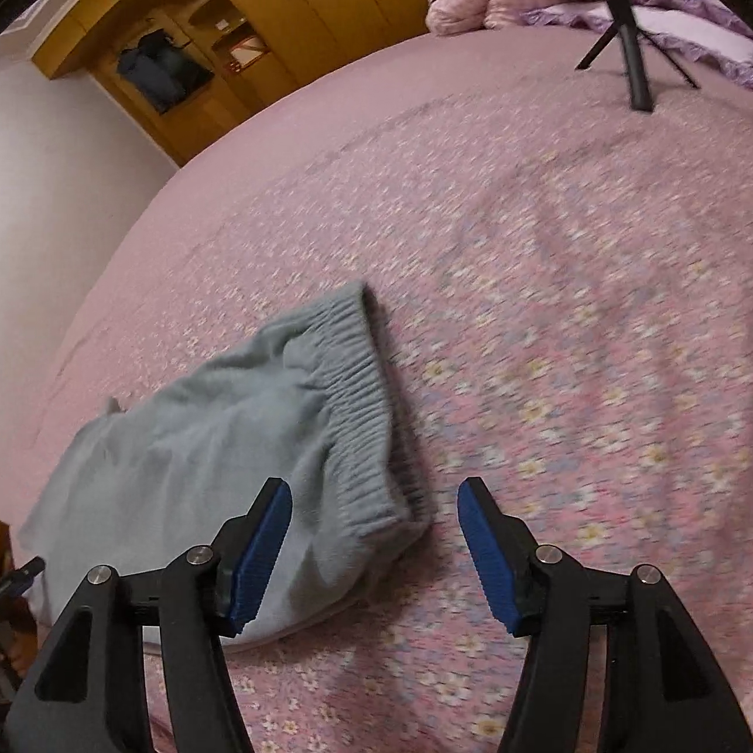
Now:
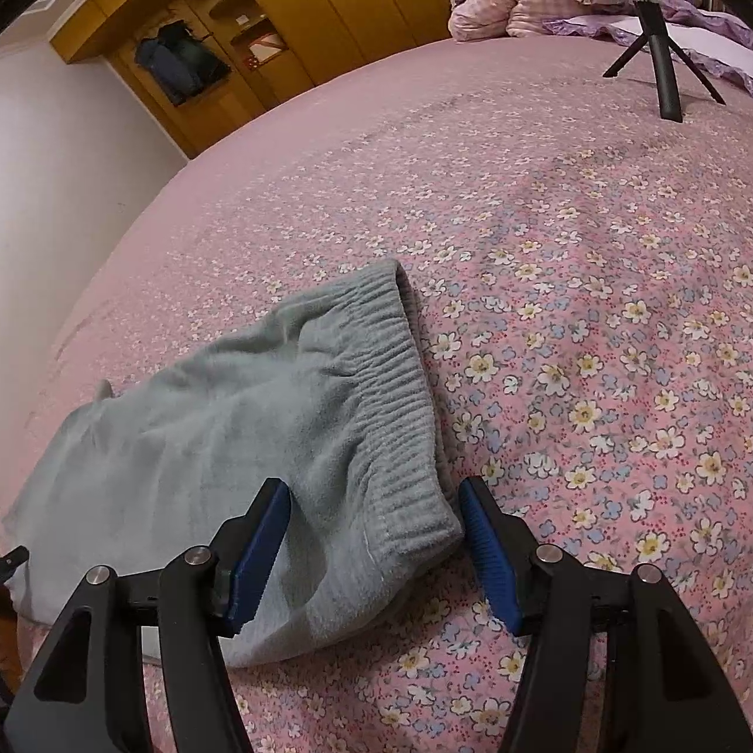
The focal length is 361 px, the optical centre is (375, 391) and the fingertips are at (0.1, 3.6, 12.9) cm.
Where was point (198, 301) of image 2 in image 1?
[193, 319]
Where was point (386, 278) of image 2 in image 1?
[352, 300]
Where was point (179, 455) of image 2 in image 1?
[184, 464]
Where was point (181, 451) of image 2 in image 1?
[186, 460]
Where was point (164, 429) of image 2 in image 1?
[169, 441]
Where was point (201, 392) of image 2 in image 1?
[201, 405]
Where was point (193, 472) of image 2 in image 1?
[196, 478]
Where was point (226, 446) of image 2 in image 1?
[224, 454]
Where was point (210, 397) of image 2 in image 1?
[209, 410]
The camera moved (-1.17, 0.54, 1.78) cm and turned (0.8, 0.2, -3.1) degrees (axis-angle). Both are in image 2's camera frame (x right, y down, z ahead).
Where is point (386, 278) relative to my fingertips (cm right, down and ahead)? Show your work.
Match in image 1: (352, 300)
Lens distortion: small
With the camera's turn undone = (352, 300) rotated by (-0.8, -0.2, 3.1) degrees = (356, 304)
Disparity in x = 356 - 386 = -30 px
Pixels from centre = 356 - 375 = -19 px
Depth = (focal length · move right - pixels from centre · move ahead) / disparity = (361 · (-1.17) - (-19) · 1.78) / (-30) = (-422.37 - (-33.82)) / (-30) = -388.55 / (-30) = 13.0 cm
Right of the camera ≈ 0.4 cm
Down from the camera ≈ -4.2 cm
From the fingertips = (right, down, depth) - fingertips = (0.4, -4.2, 13.0) - (0.1, 3.6, 12.9) = (0.3, -7.8, 0.1) cm
Would closing now pinch that exact spot? no
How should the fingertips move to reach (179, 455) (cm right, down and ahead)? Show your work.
Match in image 1: (184, 464)
Lens distortion: too large to triangulate
Depth by eye ≈ 14.7 cm
Right of the camera ≈ -9.0 cm
Down from the camera ≈ 3.0 cm
From the fingertips = (right, down, depth) - fingertips = (-9.0, 3.0, 14.7) - (0.1, 3.6, 12.9) = (-9.1, -0.6, 1.8) cm
Would closing now pinch that exact spot? no
